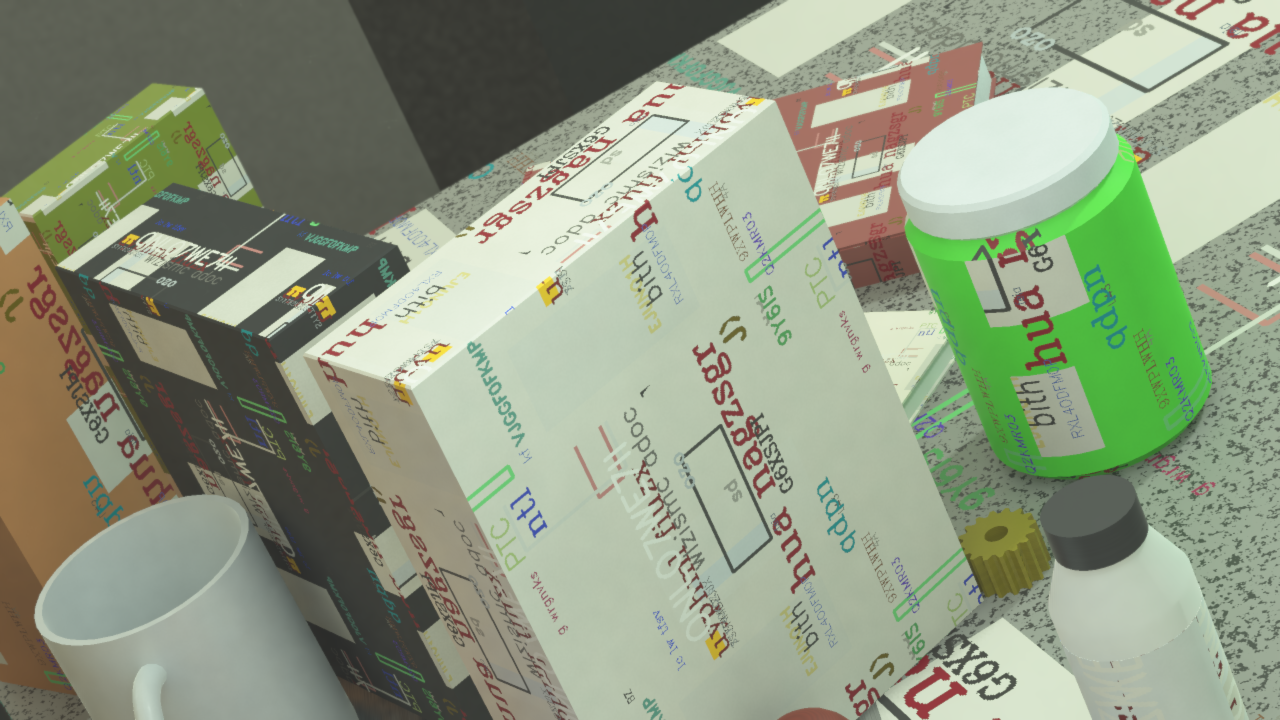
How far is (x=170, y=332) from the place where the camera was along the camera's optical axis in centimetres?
114.7

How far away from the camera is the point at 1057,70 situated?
1437 mm

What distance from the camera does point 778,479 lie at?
41.40 inches

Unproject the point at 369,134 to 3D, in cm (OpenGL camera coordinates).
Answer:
(-31.5, 26.3, -371.8)

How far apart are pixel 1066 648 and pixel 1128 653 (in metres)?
0.023

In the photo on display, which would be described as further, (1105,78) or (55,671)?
(1105,78)

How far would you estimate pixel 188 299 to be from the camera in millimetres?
1130

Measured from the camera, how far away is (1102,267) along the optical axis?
1.114m

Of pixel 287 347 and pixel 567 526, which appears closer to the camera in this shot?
pixel 567 526

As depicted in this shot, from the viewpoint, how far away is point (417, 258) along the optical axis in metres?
1.530

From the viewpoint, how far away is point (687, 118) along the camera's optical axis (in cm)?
103.5

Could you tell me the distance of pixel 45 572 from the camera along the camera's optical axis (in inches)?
49.85

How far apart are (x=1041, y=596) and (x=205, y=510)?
31.6 cm

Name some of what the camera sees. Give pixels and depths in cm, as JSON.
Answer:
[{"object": "jar", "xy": [1053, 284], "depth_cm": 111.2}, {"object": "box", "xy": [653, 436], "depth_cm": 101.5}]

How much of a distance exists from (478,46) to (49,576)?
1513 millimetres

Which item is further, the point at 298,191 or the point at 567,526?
the point at 298,191

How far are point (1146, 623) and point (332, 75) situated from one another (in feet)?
9.961

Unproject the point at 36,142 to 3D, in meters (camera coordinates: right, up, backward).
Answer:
(-0.779, 0.281, -4.113)
